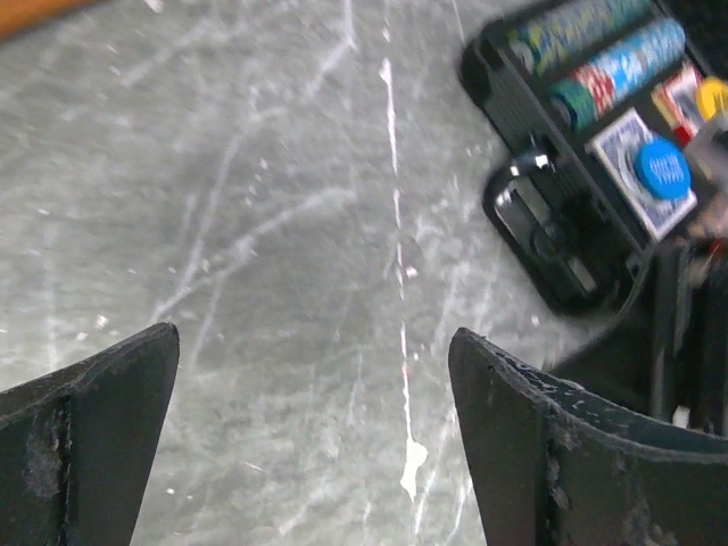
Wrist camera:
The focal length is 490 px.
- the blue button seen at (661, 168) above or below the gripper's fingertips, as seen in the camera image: above
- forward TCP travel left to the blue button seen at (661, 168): 0.214 meters
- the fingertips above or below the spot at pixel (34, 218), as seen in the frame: below
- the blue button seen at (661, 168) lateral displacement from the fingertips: right: 0.251 meters
